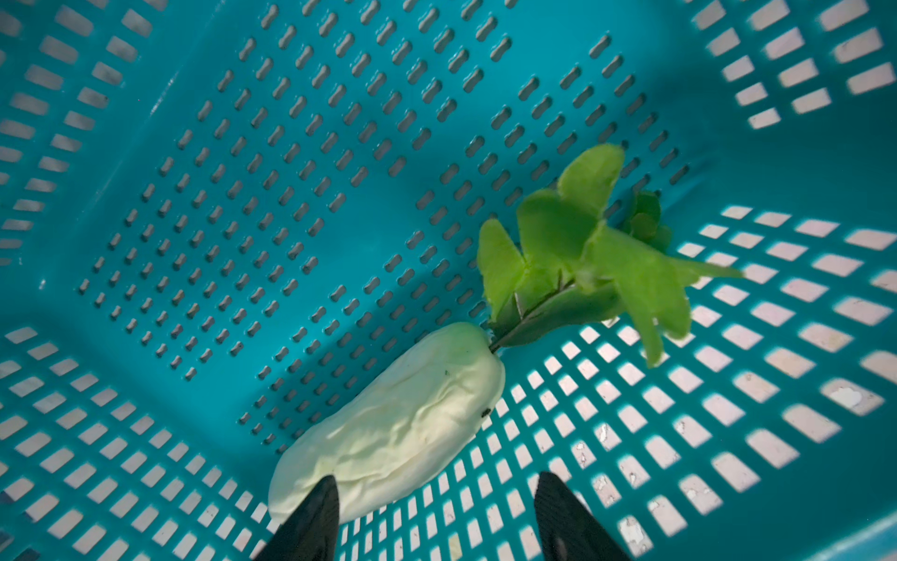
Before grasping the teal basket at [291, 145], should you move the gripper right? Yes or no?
no
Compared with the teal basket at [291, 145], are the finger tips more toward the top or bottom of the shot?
bottom
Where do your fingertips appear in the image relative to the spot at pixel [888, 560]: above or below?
above
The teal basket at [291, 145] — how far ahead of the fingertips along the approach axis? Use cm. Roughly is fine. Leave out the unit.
10
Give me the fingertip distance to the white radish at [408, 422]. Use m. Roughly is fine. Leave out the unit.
0.04
